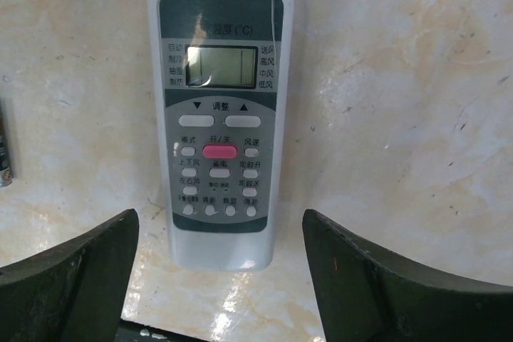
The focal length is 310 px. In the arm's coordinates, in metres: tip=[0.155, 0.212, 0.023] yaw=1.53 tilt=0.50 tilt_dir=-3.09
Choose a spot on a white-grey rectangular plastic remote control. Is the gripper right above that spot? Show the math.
White-grey rectangular plastic remote control: at (223, 107)
Where the gripper would land: (220, 215)
Offset right in the picture ≈ 0.002 m
Offset up in the picture ≈ 0.052 m
Picture right, in the arm's axes = (cos(yaw), sin(yaw)) = (cos(1.53), sin(1.53)) = (0.041, 0.999)
Picture up, in the arm's axes = (-sin(yaw), cos(yaw)) = (-0.999, 0.041)
Move = offset right × picture right + offset up × picture up = 0.002 × (0.041, 0.999) + 0.052 × (-0.999, 0.041) = (-0.052, 0.004) m
Target = tip + move = (0.155, 0.212) + (-0.052, 0.004) = (0.103, 0.216) m
Length of the move = √((-0.052)² + 0.004²) = 0.052 m
Lined up (within 0.02 m)? 0.052 ≥ 0.02, so no
